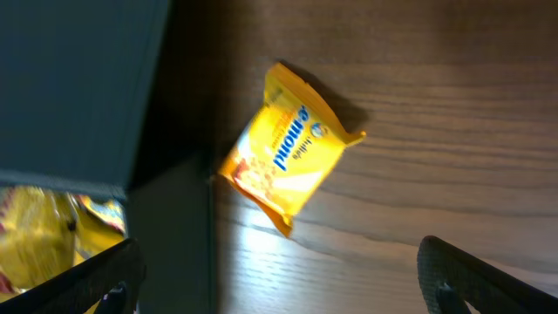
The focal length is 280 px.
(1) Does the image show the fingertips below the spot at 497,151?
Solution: Yes.
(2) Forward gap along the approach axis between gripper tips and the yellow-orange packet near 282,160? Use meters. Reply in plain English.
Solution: Ignoring sideways offset, the yellow-orange packet near 282,160 is ahead of the fingertips along the tool axis by 0.065 meters.
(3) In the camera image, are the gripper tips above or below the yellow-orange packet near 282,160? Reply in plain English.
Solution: In the camera image, the gripper tips are below the yellow-orange packet near 282,160.
